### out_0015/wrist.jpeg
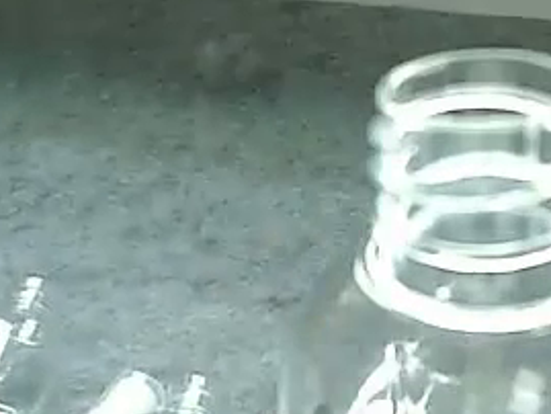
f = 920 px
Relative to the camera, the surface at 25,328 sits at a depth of 34 centimeters.
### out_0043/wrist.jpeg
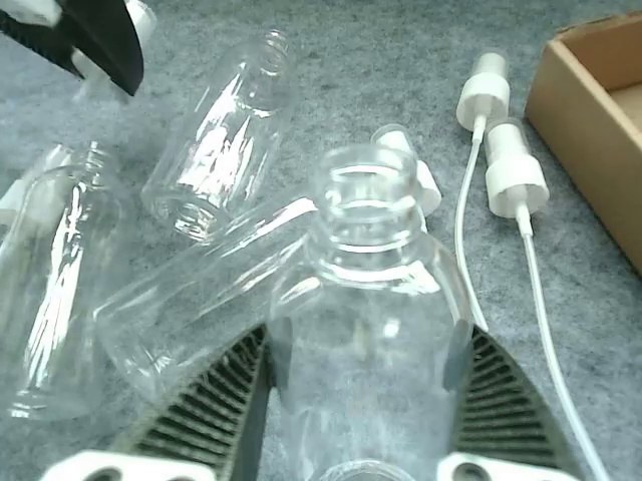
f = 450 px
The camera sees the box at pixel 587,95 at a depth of 18 centimeters.
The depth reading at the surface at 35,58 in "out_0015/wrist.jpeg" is 51 centimeters.
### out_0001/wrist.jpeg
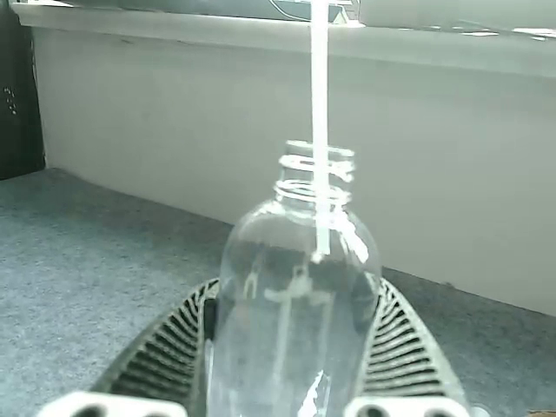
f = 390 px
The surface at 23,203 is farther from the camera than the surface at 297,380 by 47 centimeters.
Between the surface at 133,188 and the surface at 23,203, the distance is 15 centimeters.
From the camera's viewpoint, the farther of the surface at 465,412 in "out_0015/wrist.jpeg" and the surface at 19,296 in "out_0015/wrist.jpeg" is the surface at 19,296 in "out_0015/wrist.jpeg".
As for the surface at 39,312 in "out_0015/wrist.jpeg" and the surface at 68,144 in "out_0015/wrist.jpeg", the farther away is the surface at 68,144 in "out_0015/wrist.jpeg".
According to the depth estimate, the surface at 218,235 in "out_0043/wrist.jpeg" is 20 centimeters from the camera.
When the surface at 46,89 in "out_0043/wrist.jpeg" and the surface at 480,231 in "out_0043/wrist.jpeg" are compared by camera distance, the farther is the surface at 46,89 in "out_0043/wrist.jpeg".
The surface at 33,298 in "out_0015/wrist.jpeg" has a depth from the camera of 35 centimeters.
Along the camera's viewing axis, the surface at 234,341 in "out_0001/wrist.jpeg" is 11 centimeters out.
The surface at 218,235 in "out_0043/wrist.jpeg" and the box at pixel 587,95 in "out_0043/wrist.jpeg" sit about 16 centimeters from each other.
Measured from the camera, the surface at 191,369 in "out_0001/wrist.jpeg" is 9 centimeters away.
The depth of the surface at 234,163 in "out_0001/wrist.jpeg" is 55 centimeters.
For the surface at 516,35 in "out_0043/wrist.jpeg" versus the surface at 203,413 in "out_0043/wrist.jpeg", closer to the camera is the surface at 203,413 in "out_0043/wrist.jpeg".
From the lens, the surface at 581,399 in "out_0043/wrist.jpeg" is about 16 centimeters away.
